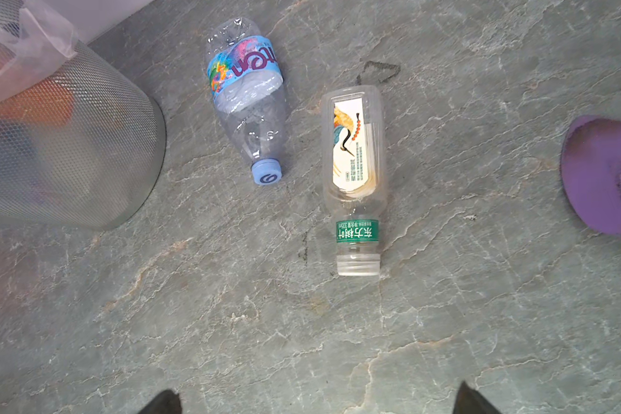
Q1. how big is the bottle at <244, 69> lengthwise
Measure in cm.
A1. About 19.9 cm

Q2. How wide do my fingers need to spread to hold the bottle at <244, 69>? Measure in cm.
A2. About 8.2 cm

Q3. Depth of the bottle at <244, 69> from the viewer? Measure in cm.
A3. About 36.4 cm

